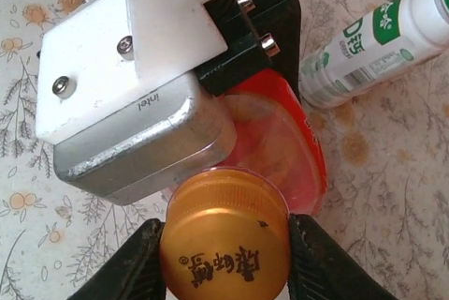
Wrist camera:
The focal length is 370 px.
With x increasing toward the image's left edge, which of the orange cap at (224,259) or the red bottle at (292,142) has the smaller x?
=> The red bottle.
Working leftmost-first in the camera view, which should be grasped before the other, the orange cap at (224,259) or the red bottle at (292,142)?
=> The orange cap.
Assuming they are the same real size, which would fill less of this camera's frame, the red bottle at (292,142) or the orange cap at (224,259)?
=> The red bottle.
